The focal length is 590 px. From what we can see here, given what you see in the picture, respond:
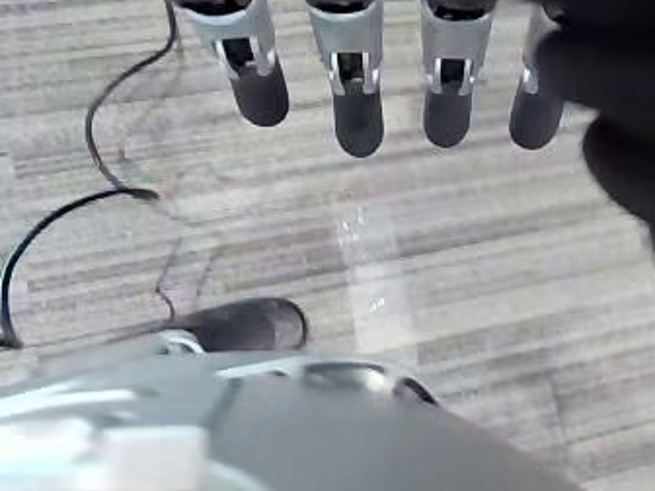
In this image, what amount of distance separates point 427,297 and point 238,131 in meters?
0.249

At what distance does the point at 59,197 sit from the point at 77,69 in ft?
0.401

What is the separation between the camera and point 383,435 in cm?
15.8

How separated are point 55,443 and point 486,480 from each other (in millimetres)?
116

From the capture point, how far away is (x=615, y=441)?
0.586 metres

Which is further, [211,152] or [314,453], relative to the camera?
[211,152]

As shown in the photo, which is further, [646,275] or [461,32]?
[646,275]

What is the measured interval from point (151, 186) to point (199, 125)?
0.239ft

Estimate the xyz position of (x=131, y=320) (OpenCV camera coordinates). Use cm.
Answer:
(-17.4, 6.7, 58.7)

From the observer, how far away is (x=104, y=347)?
585mm

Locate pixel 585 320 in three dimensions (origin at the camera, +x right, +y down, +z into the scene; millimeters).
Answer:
(272, 81, 591)

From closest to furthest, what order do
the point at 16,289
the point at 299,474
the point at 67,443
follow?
the point at 299,474
the point at 67,443
the point at 16,289

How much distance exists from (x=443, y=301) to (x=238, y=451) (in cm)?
45.8

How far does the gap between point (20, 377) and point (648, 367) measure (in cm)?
60.6

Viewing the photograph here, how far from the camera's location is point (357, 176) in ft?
1.951

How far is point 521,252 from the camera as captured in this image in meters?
0.593

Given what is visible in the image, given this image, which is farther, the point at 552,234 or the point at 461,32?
the point at 552,234

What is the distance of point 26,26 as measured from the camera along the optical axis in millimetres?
596

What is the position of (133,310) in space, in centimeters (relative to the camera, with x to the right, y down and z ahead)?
(-17.3, 5.8, 58.7)

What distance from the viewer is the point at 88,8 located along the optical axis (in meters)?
0.597

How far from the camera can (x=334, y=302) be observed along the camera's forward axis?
23.19 inches

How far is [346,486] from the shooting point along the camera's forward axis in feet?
0.438

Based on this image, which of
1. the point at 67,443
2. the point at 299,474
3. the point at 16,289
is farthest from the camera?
the point at 16,289
